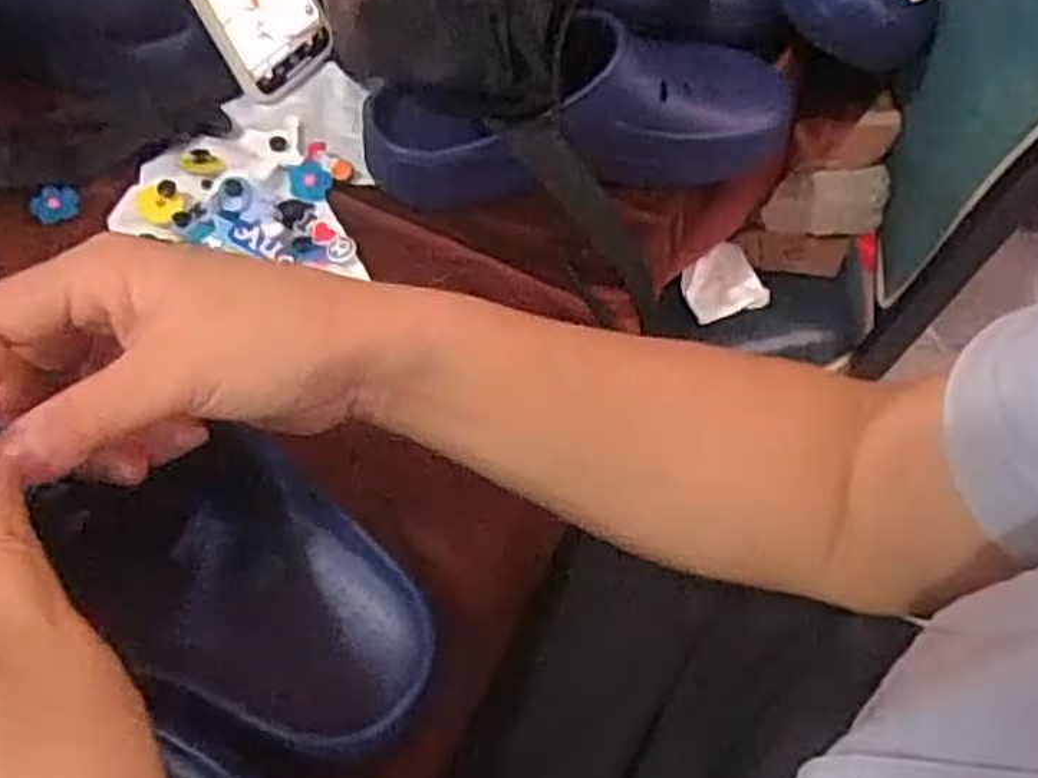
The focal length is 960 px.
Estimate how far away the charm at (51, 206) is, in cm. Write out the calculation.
Edge pixels: (28, 206), (81, 206)
Actual span ≈ 3.0 cm
Span in the image = 81 - 28 = 53 px
Depth = focal length × actual span / span in the image = 960 × 3.0 / 53 = 54.3 cm
